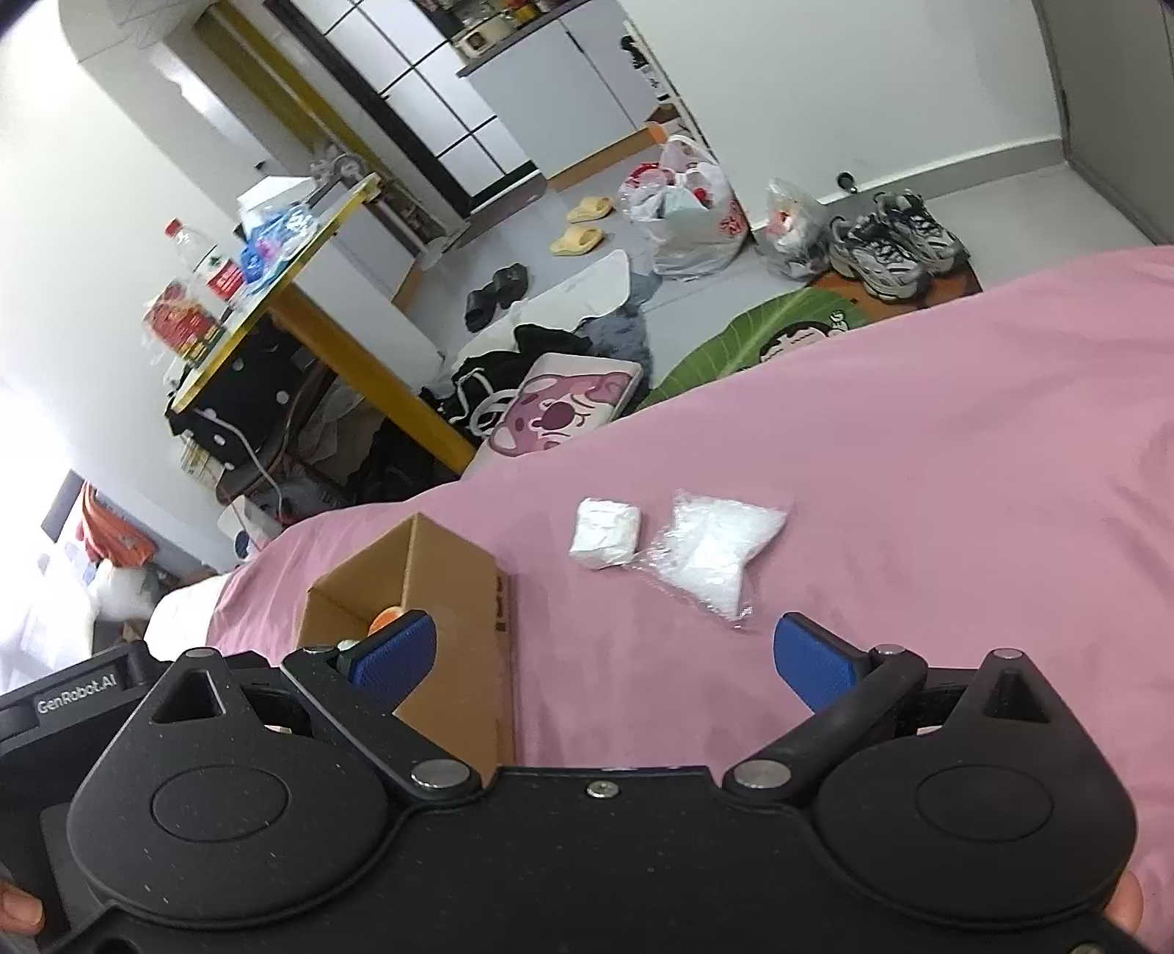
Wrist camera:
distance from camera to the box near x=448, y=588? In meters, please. 0.340 m
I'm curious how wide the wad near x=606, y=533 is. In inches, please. 1.7 in
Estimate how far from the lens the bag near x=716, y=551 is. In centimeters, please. 29.6 cm
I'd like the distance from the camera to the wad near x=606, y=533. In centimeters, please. 35.2 cm
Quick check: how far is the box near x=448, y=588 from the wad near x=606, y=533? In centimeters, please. 10.9 cm
